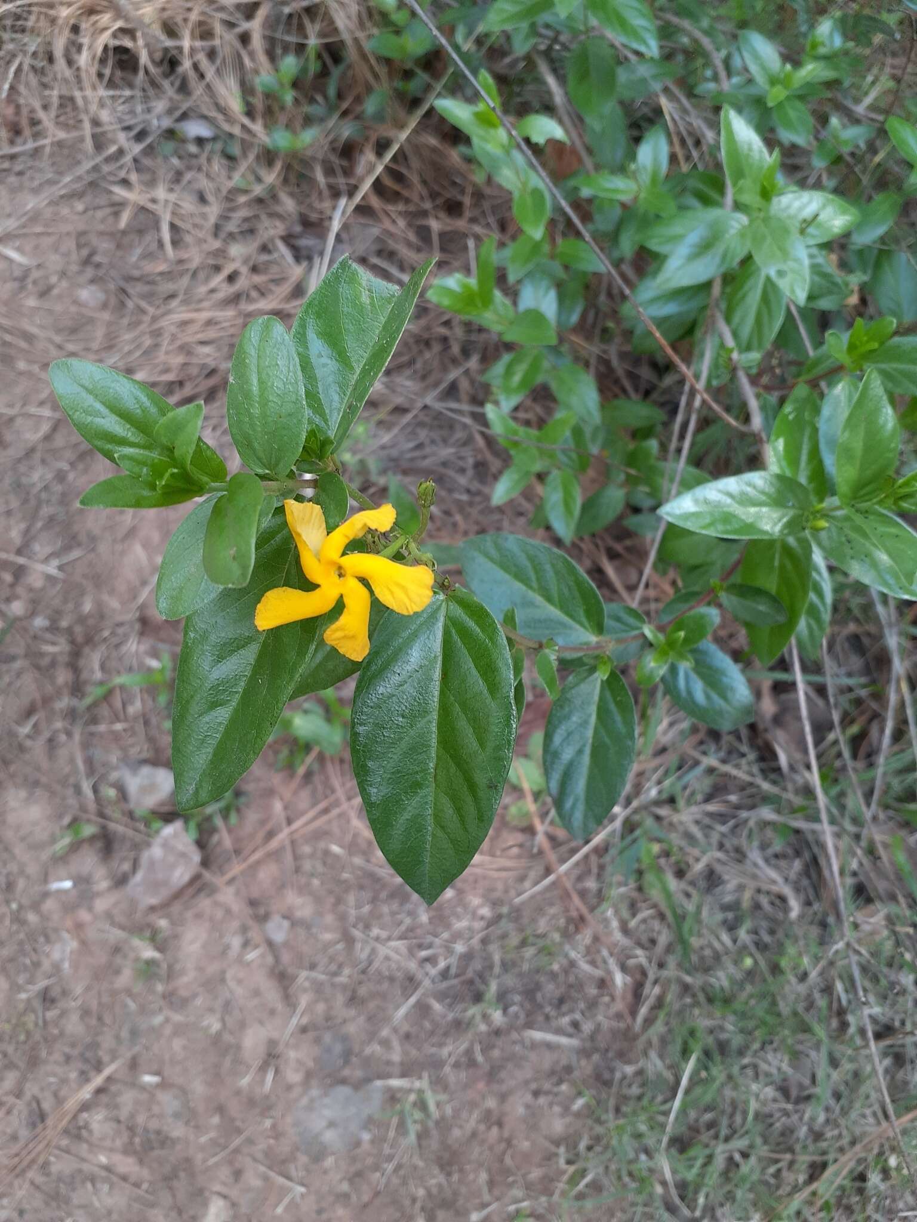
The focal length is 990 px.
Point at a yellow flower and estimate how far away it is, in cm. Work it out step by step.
Position in the image: (342, 578)
Edge pixels: (268, 591), (431, 587)
Span in the image = √((431 - 268)² + (591 - 587)²) = 163 px
Physical span ≈ 3.8 cm
Distance from the camera = focal length × physical span / span in the image = 990 × 3.8 / 163 = 23.1 cm
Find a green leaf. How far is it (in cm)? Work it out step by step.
Position in the image: (434, 736)
Edge pixels: (422, 897), (456, 589)
Span in the image = √((456 - 422)² + (897 - 589)²) = 310 px
Physical span ≈ 8.1 cm
Distance from the camera = focal length × physical span / span in the image = 990 × 8.1 / 310 = 25.9 cm
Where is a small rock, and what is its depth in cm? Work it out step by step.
Position in the image: (335, 1118)
Edge pixels: (297, 1140), (382, 1092)
Span in the image = √((382 - 297)² + (1140 - 1092)²) = 98 px
Physical span ≈ 4.9 cm
Distance from the camera = focal length × physical span / span in the image = 990 × 4.9 / 98 = 49.5 cm
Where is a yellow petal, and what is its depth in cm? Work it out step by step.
Position in the image: (393, 582)
Edge pixels: (341, 557), (430, 598)
Span in the image = √((430 - 341)² + (598 - 557)²) = 98 px
Physical span ≈ 2.3 cm
Distance from the camera = focal length × physical span / span in the image = 990 × 2.3 / 98 = 23.2 cm
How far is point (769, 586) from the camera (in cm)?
36.7
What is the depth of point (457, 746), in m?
0.258
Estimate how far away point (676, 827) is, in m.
0.544
